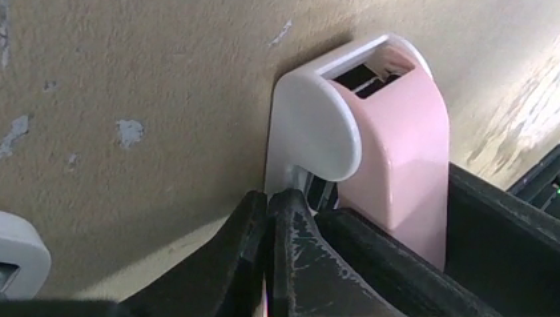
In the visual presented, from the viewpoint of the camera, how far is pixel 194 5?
0.097 meters

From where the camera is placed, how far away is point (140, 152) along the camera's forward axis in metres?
0.112

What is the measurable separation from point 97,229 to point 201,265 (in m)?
0.034

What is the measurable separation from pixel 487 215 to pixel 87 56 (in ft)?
0.305

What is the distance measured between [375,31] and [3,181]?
0.301 feet

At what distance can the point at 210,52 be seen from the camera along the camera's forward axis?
107 mm

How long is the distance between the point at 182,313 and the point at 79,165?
1.64 inches

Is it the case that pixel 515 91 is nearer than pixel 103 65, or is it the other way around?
pixel 103 65

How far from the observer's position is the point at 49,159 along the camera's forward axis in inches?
3.85

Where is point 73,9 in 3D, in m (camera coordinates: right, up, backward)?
(-0.030, 0.021, -0.082)

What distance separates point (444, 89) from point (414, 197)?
0.089 meters

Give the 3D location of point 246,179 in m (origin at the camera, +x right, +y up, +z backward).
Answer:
(-0.008, -0.005, -0.146)

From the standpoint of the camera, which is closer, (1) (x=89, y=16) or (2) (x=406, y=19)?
(1) (x=89, y=16)

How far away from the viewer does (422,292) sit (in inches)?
4.27

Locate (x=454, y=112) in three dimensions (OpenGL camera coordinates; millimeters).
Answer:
(69, 18, -223)

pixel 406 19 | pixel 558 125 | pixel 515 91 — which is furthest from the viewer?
pixel 558 125

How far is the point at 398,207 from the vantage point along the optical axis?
122mm

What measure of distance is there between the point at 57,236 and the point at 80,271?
15mm

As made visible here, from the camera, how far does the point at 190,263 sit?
9.6 cm

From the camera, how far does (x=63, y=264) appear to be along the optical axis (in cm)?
11.8

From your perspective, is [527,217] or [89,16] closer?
[89,16]

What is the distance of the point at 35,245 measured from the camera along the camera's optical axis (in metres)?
0.098

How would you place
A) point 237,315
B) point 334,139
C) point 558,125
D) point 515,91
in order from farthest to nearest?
point 558,125 > point 515,91 > point 334,139 > point 237,315
